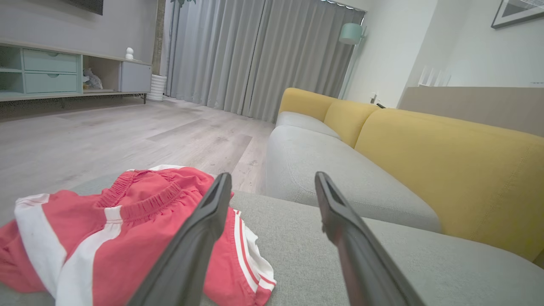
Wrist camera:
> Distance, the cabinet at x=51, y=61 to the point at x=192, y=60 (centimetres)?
around 229.1 cm
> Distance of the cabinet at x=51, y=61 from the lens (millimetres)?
around 1390 mm
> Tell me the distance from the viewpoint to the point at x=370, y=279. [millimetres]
around 57 mm
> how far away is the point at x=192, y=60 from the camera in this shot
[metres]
around 3.444 m
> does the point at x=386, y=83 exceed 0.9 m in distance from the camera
yes
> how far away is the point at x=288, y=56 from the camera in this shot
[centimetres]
around 339.2 cm
